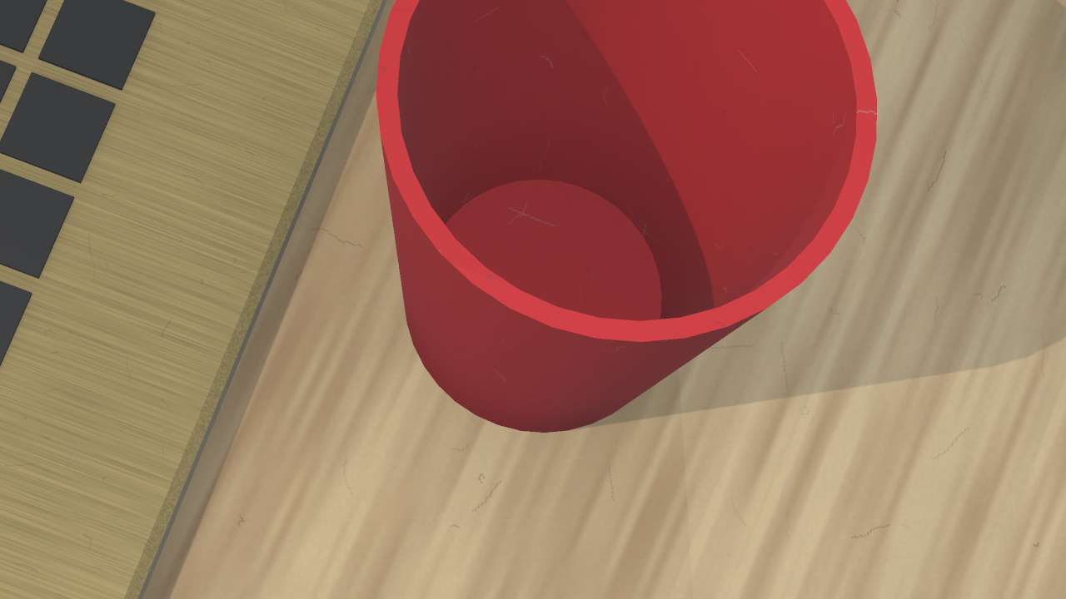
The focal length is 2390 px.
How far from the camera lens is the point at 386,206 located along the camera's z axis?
44.4cm

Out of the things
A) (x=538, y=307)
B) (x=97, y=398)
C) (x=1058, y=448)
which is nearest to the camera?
(x=538, y=307)

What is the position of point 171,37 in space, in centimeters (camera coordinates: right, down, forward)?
(-6.6, -4.8, 43.5)

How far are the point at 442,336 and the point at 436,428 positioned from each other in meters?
0.05

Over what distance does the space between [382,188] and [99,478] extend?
0.252ft

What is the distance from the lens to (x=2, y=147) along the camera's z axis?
0.42 meters

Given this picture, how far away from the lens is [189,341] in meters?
0.42

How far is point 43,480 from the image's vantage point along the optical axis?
1.349ft

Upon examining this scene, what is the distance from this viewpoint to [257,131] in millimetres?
432

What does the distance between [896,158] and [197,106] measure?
0.13 m

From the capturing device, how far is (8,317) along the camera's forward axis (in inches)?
16.42

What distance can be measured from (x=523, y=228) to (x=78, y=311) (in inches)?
3.25

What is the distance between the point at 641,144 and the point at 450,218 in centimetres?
4.2

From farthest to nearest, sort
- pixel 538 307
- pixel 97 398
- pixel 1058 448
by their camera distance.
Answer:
pixel 1058 448
pixel 97 398
pixel 538 307

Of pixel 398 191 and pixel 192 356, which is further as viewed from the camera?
pixel 192 356

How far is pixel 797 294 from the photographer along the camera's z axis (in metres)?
0.45

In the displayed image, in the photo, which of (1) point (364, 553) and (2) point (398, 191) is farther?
(1) point (364, 553)

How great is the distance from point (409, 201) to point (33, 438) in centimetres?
11.4

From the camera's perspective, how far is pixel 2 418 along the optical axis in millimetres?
413

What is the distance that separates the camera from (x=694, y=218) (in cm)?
41.8

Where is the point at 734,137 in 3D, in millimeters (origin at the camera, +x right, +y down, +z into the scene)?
(33, -27, 391)

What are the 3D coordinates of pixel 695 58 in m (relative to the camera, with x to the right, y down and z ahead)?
(0.026, -0.039, 0.387)
